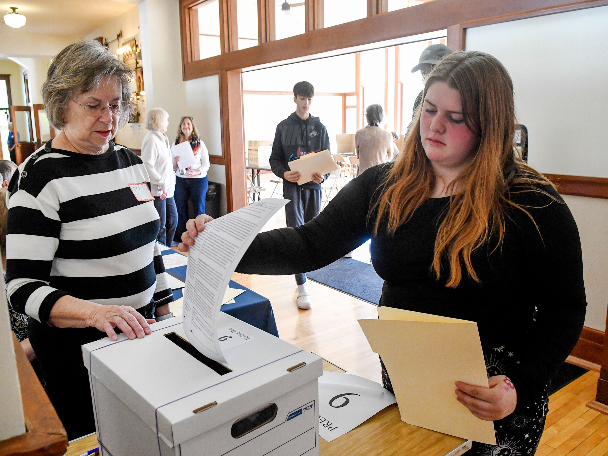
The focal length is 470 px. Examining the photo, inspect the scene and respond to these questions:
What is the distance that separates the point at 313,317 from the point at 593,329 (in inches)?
73.2

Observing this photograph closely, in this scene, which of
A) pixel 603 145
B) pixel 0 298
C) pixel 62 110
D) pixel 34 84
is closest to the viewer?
pixel 0 298

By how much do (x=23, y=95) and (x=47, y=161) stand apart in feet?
58.1

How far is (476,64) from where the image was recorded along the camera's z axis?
38.3 inches

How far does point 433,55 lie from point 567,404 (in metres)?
1.90

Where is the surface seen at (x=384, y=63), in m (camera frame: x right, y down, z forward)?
(1.92, -3.93, 11.27)

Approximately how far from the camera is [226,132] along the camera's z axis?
6147 mm

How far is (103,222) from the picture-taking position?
121 centimetres

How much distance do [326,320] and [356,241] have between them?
2.50 m

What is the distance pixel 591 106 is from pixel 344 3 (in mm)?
2432

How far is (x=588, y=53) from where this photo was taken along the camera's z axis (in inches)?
103

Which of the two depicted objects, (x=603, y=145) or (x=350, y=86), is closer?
(x=603, y=145)

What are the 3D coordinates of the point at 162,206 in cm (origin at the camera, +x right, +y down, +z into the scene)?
(-153, -23, 514)

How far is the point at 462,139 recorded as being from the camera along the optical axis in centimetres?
101

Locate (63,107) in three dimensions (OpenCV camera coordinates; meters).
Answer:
(-0.64, -0.32, 1.25)

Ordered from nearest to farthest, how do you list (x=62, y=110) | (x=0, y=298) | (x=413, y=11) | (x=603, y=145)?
1. (x=0, y=298)
2. (x=62, y=110)
3. (x=603, y=145)
4. (x=413, y=11)

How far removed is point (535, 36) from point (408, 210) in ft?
7.77

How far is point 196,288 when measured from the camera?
73 centimetres

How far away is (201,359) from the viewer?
0.74 meters

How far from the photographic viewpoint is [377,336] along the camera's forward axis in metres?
0.83

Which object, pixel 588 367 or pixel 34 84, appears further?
pixel 34 84

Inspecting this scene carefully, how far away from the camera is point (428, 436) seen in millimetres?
890

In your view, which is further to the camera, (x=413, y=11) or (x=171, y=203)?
(x=171, y=203)
